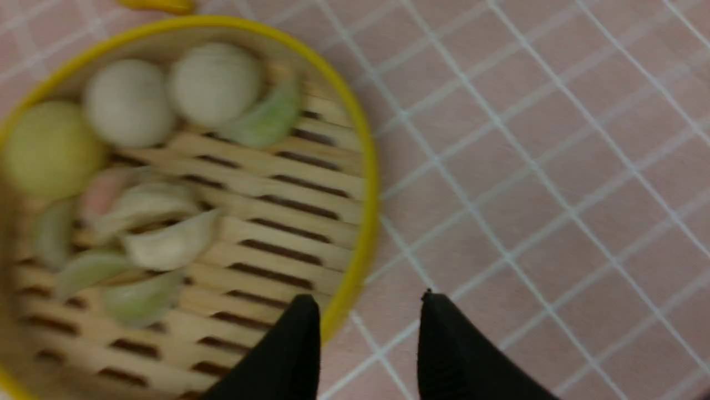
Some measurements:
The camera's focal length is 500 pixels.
| real distance the point at (566, 169) to the point at (364, 91) (meters) | 0.13 |
| the point at (75, 118) distance to camera (meters) | 0.29 |
| the point at (364, 91) z distance from camera (meters) | 0.32 |
| Euclidean the point at (539, 132)–the point at (75, 118) (meters) | 0.27 |
| camera depth of the point at (120, 135) (meters) | 0.29 |
| the point at (539, 132) depth (meters) | 0.31 |
